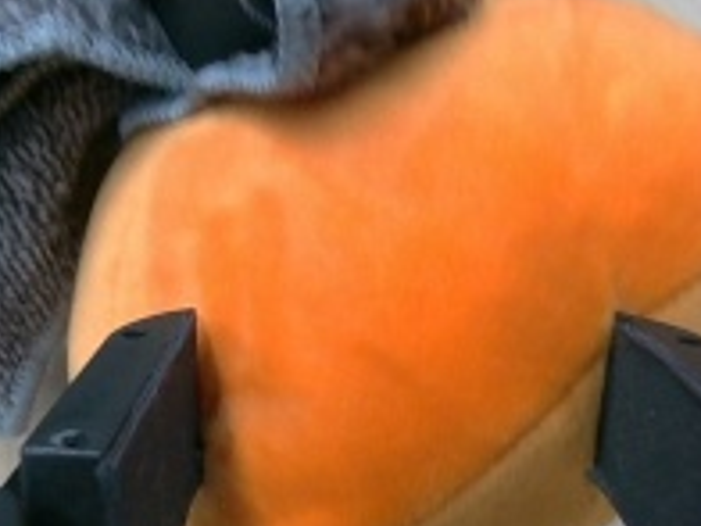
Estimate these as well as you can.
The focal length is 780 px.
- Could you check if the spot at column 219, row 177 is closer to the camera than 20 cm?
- Yes.
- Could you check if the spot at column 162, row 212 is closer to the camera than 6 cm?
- No.
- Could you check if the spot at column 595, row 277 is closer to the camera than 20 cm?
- Yes.
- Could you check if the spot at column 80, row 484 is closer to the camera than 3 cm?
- No.
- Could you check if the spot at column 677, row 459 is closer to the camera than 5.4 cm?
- No.
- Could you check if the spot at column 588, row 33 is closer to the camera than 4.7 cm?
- No.
